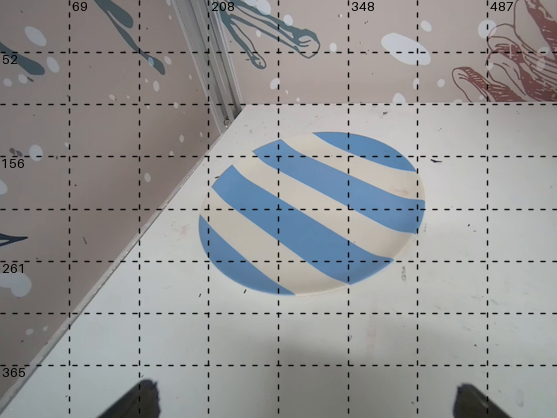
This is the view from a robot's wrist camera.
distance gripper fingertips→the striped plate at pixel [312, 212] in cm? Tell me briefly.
17.9 cm away.
